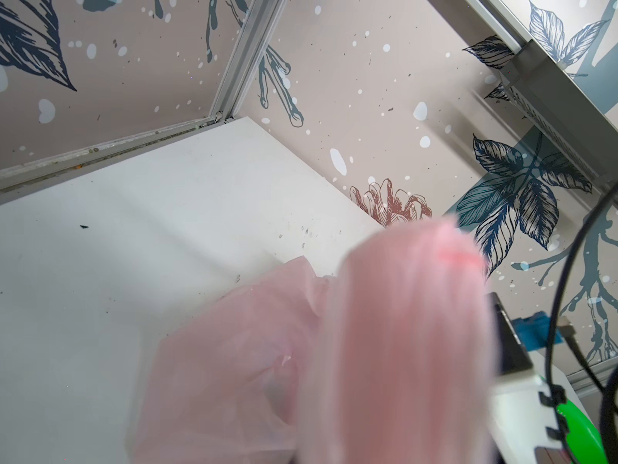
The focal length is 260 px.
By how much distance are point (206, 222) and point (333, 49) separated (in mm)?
416

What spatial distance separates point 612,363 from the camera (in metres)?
0.662

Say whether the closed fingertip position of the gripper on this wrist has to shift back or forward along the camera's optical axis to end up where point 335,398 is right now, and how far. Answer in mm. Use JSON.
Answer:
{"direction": "back", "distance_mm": 20}

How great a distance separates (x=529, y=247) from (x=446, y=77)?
44.2 centimetres

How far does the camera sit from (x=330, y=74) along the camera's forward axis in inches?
21.18

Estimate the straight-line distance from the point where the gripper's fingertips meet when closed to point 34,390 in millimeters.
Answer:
202

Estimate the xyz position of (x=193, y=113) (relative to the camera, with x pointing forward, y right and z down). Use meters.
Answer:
(0.547, -0.232, -0.227)

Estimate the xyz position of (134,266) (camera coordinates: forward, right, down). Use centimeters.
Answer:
(26.0, -16.2, 3.0)

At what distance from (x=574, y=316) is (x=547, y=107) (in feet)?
2.040

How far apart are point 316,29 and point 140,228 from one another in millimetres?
470

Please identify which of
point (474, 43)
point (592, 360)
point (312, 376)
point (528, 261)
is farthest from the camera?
point (592, 360)

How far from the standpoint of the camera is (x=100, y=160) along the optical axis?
0.381 meters

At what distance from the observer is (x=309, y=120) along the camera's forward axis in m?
0.591

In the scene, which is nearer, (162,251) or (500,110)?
(162,251)

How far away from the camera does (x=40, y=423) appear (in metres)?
0.173

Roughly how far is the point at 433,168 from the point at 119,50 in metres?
0.574

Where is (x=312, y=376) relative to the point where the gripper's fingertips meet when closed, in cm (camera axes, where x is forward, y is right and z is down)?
(5.3, -0.6, 2.8)

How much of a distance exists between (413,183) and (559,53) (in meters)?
0.333

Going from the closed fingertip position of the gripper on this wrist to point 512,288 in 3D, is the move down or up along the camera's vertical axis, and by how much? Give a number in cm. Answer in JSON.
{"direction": "down", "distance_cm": 9.5}

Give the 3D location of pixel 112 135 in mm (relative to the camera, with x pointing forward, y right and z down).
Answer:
(400, -282, -131)

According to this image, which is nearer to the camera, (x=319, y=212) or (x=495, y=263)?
(x=319, y=212)

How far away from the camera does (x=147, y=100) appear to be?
41.6 cm

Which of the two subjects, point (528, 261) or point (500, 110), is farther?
point (528, 261)

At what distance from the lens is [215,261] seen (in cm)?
31.2

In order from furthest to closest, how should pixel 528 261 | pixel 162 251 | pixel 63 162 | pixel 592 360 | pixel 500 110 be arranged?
pixel 592 360 → pixel 528 261 → pixel 500 110 → pixel 63 162 → pixel 162 251

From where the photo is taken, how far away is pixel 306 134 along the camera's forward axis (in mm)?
606

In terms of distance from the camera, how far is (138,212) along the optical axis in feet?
0.978
